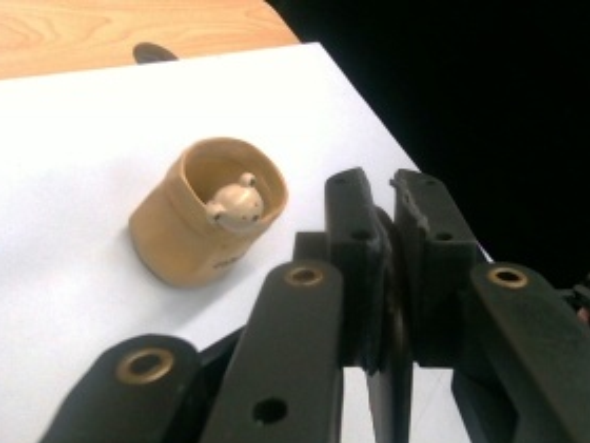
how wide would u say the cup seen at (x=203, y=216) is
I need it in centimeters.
Close to 6.8 cm.
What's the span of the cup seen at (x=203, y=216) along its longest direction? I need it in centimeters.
Estimated 10.8 cm.
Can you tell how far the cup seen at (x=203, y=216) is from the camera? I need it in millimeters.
264 mm or so.
